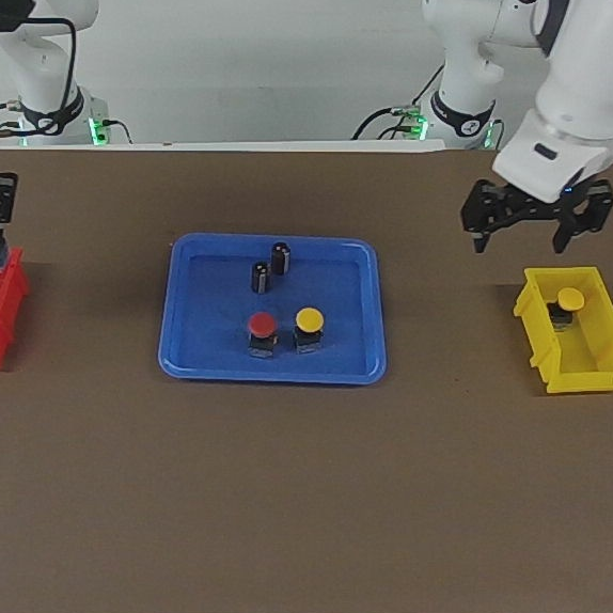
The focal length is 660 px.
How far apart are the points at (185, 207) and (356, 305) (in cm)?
35.2
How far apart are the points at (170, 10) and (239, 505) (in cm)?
129.8
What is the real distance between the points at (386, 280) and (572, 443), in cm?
35.9
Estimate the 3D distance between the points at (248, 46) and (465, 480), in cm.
130.0
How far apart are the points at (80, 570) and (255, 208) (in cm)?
63.8
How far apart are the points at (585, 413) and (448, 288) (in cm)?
27.1
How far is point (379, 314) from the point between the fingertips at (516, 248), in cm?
27.5
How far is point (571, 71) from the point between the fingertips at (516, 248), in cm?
27.8
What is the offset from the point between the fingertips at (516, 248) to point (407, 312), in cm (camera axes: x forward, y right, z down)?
26.3, -6.9, 9.0
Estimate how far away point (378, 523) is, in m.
0.852
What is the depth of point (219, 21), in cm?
172.5
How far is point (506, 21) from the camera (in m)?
1.123
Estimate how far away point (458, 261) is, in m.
1.101
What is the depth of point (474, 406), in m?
0.948
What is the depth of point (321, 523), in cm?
85.2
